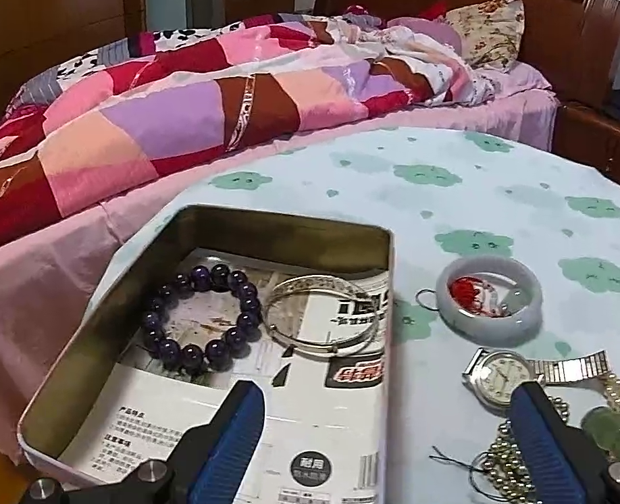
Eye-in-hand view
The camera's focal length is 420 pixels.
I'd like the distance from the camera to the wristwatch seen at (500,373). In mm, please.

The depth is 202 millimeters.

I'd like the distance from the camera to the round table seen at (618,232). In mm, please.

The depth is 321 millimeters.

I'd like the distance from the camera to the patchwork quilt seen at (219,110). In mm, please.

The depth is 835 millimeters.

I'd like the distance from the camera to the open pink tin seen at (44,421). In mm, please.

The depth is 147 millimeters.

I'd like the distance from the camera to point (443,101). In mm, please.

The depth is 1149 millimeters.

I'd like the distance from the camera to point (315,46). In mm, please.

The depth is 1258 millimeters.

